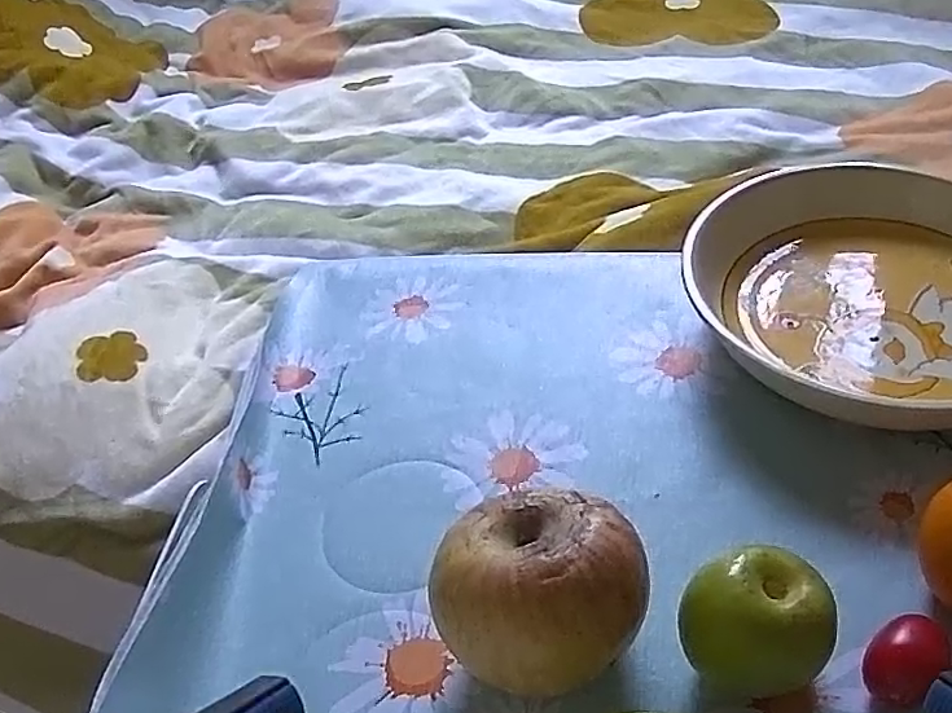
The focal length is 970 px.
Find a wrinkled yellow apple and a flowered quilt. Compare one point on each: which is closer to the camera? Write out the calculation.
Wrinkled yellow apple: pixel (538, 589), depth ≈ 29.6 cm
Flowered quilt: pixel (240, 110), depth ≈ 109.9 cm
Depths: 29.6 < 109.9
Answer: wrinkled yellow apple
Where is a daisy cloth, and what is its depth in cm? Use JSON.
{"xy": [498, 372], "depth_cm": 46.0}
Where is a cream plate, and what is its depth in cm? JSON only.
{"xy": [886, 214], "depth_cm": 51.5}
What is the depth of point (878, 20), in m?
1.162
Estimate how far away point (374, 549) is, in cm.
38.8
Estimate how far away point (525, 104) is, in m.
1.055
